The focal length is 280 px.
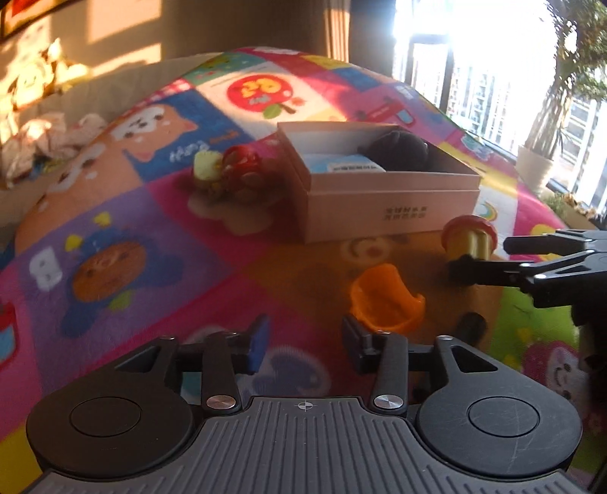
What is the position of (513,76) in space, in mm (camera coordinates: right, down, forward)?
(1862, -1544, 1646)

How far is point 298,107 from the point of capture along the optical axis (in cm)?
48.5

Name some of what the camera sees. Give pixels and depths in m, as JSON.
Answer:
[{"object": "pink roof", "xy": [470, 238], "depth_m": 0.207}, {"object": "black plush toy", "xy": [398, 148], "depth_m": 0.321}, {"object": "potted plant", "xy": [538, 163], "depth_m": 1.272}, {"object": "pink cardboard box", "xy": [390, 213], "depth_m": 0.256}, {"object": "orange cup-shaped toy", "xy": [385, 300], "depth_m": 0.179}]

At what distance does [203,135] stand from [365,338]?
402mm

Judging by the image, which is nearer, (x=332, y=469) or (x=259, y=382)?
(x=332, y=469)

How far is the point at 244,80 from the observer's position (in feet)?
1.604

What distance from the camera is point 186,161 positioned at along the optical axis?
0.355 meters

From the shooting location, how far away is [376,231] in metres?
0.267

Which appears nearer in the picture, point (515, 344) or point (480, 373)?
point (480, 373)

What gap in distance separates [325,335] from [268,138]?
353mm

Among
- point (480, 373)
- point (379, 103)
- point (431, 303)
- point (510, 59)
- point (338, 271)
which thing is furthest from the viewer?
point (510, 59)

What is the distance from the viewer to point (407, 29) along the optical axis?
2422 mm

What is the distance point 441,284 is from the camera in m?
0.224

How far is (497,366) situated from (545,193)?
210.0cm

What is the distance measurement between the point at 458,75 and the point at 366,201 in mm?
2994

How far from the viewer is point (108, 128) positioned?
0.358 meters

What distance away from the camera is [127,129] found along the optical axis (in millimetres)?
352

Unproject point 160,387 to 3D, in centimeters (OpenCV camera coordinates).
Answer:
(-3.9, 3.7, 6.4)
